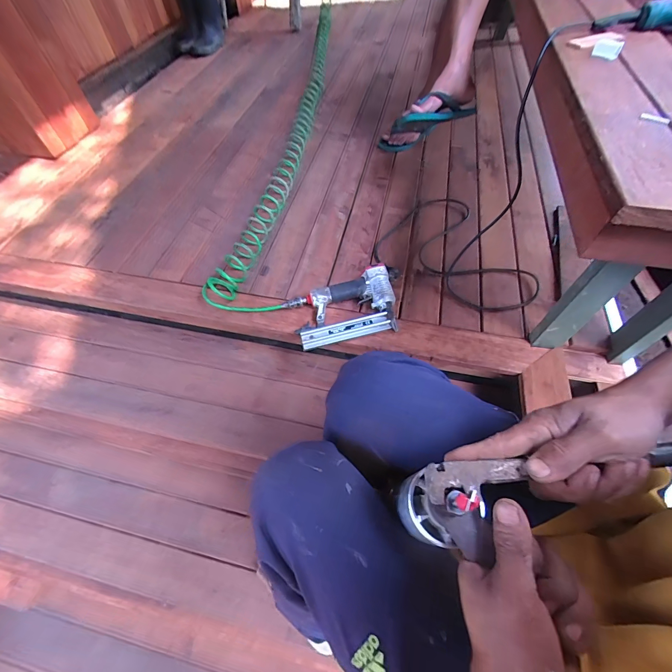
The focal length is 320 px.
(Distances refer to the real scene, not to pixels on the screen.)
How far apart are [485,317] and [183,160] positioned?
1075 millimetres

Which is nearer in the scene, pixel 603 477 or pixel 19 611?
pixel 603 477

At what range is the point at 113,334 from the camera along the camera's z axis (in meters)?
0.86

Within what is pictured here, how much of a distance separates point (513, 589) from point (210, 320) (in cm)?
72.1

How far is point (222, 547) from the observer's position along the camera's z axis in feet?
2.29

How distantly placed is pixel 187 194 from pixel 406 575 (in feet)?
3.58

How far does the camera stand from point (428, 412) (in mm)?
356

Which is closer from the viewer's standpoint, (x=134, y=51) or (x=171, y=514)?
(x=171, y=514)

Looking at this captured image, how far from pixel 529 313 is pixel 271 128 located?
105.3 centimetres

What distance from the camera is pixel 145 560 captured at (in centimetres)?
68.8

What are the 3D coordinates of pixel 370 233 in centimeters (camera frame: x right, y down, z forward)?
(9.8, -28.7, 90.3)

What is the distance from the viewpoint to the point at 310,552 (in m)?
0.29

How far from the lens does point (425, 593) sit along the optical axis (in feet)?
0.94

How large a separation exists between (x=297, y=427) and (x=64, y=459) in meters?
0.60

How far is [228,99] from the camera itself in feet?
4.17

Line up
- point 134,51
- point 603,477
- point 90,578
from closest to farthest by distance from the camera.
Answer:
point 603,477
point 90,578
point 134,51

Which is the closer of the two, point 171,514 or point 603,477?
point 603,477

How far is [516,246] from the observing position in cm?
85.7

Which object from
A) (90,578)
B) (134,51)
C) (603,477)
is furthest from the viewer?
(134,51)

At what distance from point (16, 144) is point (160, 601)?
1404 millimetres

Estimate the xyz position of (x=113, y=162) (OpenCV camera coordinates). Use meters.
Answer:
(-0.742, -0.580, 1.076)

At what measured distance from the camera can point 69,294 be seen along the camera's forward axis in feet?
2.57

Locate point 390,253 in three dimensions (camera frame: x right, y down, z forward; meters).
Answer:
(0.139, -0.211, 0.822)
